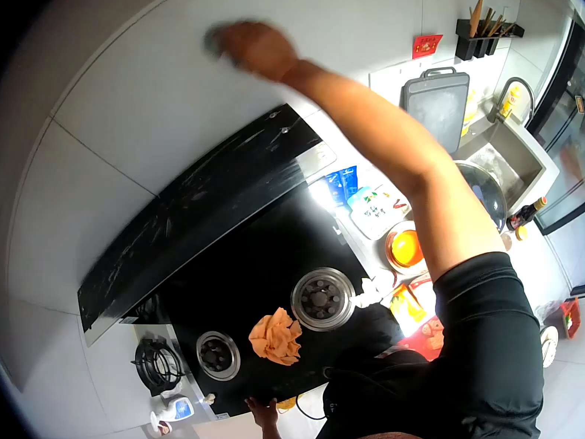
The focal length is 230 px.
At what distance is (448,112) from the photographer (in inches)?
24.50

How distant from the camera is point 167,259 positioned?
1.272 feet

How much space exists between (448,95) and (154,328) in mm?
1640

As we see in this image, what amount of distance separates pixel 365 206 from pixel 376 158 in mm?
538

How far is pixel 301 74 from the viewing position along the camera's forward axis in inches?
11.45

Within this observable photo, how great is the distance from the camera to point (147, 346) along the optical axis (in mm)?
787

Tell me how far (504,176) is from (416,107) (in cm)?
78.9

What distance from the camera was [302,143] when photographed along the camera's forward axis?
1.284ft

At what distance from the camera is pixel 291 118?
0.423 metres

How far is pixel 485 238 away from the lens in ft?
0.524

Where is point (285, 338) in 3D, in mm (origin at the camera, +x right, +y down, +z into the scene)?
(-30, 398, 695)

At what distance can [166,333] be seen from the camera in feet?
2.934

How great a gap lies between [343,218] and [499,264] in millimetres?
652

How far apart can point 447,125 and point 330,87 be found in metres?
0.675

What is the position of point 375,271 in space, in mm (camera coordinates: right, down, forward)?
(277, 174, 718)

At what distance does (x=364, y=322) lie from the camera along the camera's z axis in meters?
0.696

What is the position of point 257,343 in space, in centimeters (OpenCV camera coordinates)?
(-12.8, 41.5, 68.3)
